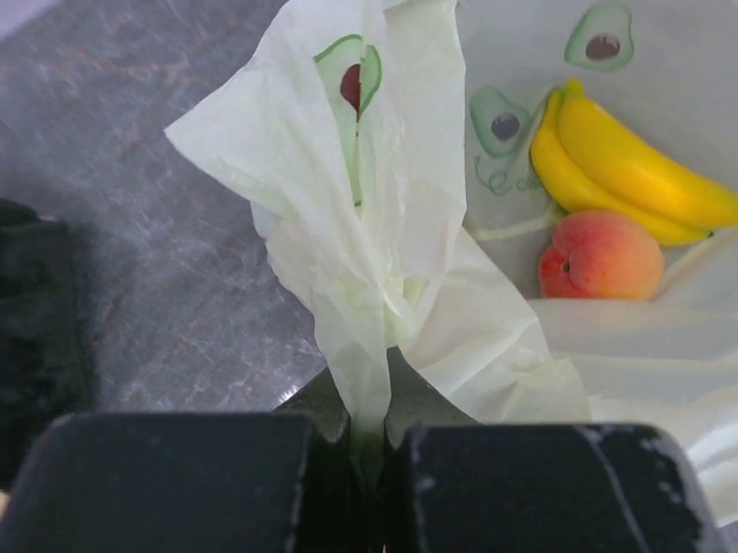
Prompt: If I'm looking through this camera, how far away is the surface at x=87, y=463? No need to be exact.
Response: 0.03 metres.

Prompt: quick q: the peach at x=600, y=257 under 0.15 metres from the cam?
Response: Nope.

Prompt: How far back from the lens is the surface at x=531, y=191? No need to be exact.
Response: 0.36 metres.

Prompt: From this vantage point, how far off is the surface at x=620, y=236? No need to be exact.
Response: 0.29 metres.

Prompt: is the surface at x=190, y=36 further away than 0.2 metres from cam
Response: Yep.

